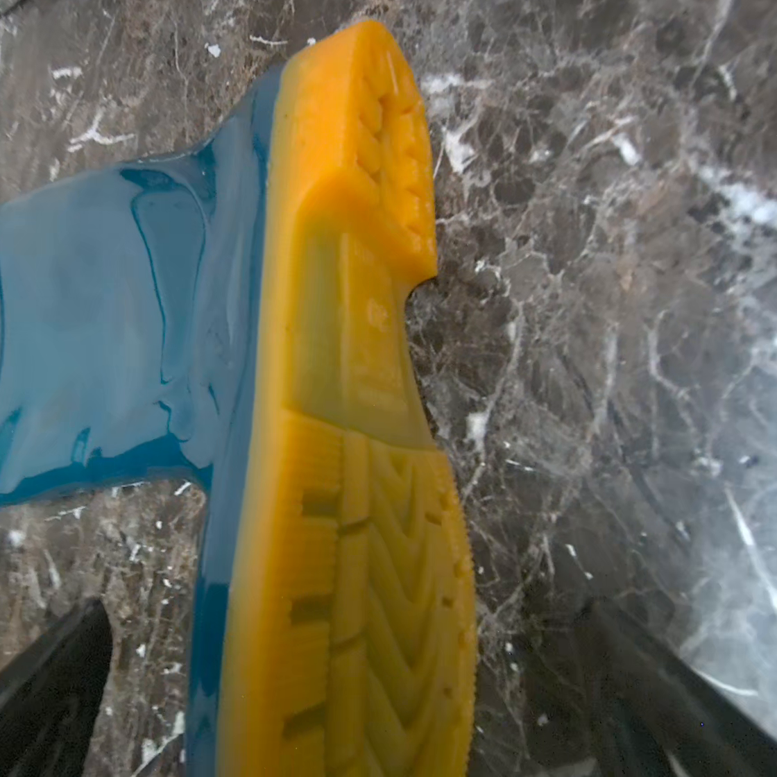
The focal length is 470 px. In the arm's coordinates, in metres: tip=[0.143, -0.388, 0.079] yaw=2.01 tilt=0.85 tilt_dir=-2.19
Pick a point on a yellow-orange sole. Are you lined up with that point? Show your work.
Yellow-orange sole: pixel (349, 657)
Where the gripper would land if lowered straight down: (341, 622)
Offset right in the picture ≈ 0.003 m
Offset up in the picture ≈ -0.005 m
Picture right, in the arm's axes = (cos(yaw), sin(yaw)) = (cos(2.01), sin(2.01)) = (-0.425, 0.905)
Picture up, in the arm's axes = (-sin(yaw), cos(yaw)) = (-0.905, -0.425)
Move = offset right × picture right + offset up × picture up = 0.003 × (-0.425, 0.905) + (-0.005) × (-0.905, -0.425) = (0.003, 0.005) m
Goal = tip + move = (0.143, -0.388) + (0.003, 0.005) = (0.146, -0.383) m
Distance to move = √(0.003² + 0.005²) = 0.006 m
Lined up (within 0.02 m)? 0.006 < 0.02, so yes
